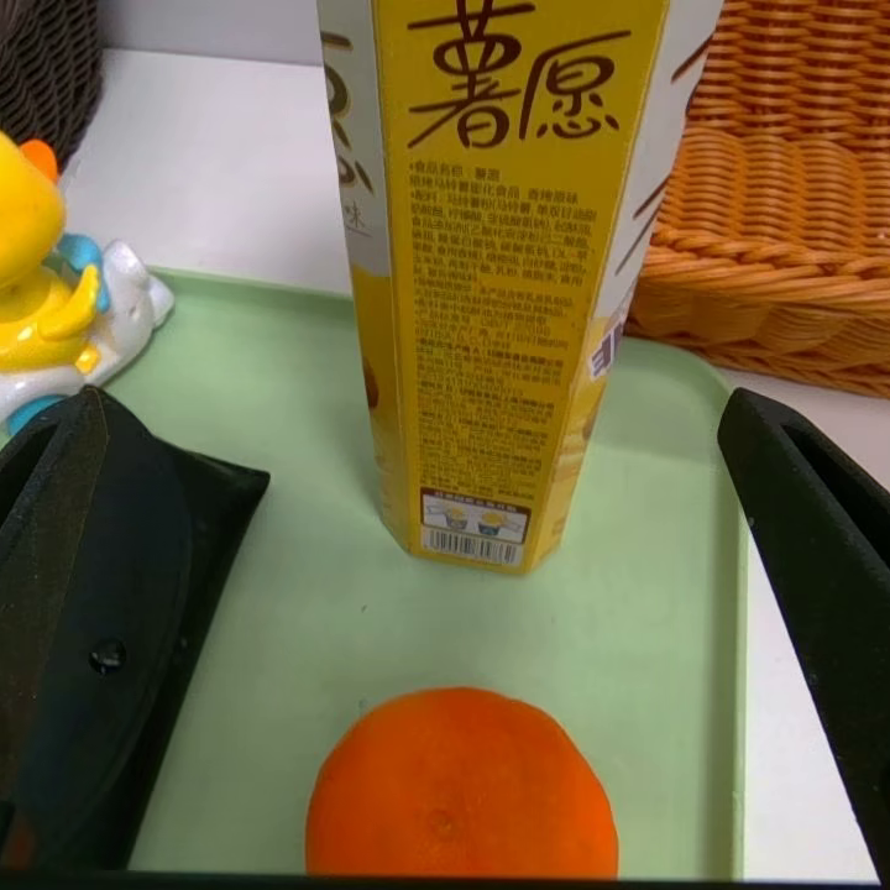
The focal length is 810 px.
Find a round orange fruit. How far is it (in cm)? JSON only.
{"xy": [459, 792], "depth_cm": 16.8}
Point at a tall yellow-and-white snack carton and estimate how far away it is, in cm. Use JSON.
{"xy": [495, 284], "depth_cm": 15.2}
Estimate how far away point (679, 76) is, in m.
0.115
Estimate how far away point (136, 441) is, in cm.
26.4
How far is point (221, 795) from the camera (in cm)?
24.0
